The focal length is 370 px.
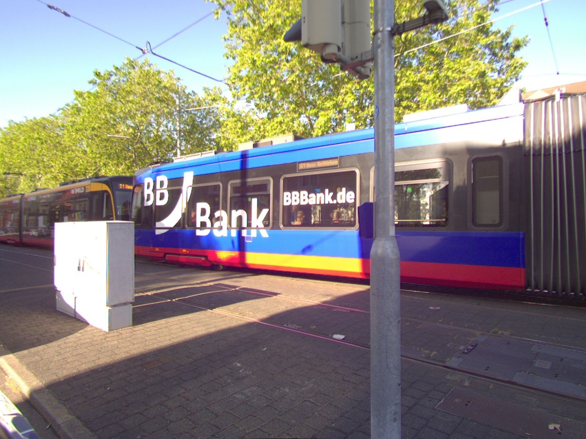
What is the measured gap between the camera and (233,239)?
9.55 meters

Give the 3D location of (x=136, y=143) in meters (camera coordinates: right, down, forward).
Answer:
(-12.52, -5.95, 29.04)

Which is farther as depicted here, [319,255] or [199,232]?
[199,232]

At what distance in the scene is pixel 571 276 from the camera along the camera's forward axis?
5612mm

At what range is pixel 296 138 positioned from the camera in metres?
9.04

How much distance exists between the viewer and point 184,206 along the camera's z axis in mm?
10678

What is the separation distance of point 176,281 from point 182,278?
184 centimetres

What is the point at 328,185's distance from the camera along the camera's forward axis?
1082cm

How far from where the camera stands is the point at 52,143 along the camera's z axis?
38135 mm

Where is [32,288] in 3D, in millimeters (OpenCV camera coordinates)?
(-5759, 1483, 7976)

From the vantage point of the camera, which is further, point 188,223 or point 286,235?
point 188,223

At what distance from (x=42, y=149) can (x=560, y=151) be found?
43.6 meters

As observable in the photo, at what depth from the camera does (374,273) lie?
7338 mm

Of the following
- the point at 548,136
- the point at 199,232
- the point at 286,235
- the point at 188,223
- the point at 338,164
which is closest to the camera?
the point at 548,136

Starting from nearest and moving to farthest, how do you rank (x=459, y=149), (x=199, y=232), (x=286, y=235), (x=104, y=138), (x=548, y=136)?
(x=548, y=136), (x=459, y=149), (x=286, y=235), (x=199, y=232), (x=104, y=138)

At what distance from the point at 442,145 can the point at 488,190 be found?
1072 mm

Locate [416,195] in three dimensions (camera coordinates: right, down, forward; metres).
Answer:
(2.87, -0.54, 8.54)

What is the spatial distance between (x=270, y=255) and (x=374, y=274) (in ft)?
8.63

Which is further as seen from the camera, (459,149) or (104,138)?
(104,138)

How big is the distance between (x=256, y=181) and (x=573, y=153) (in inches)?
247

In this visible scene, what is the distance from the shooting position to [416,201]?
28.0 feet

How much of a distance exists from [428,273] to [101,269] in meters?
5.32

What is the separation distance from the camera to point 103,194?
48.4ft
